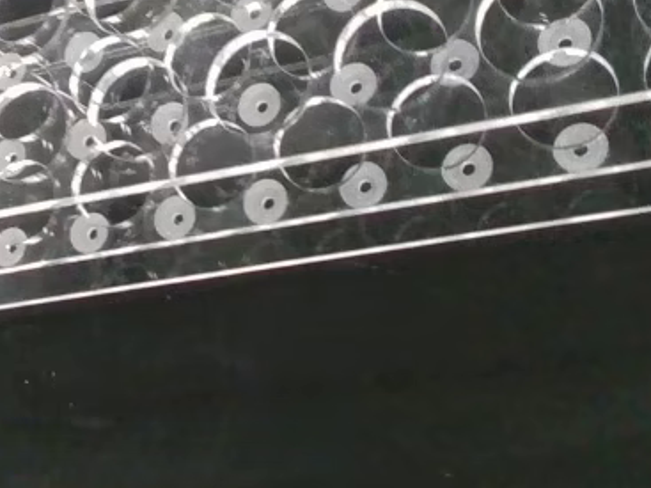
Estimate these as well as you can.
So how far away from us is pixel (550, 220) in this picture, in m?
Somewhere near 0.243 metres.

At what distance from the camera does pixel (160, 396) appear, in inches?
It's roughly 10.3 inches from the lens.

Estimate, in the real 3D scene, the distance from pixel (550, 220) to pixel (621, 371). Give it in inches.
Looks like 1.4 inches.

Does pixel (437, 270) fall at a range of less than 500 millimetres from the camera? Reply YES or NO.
YES.

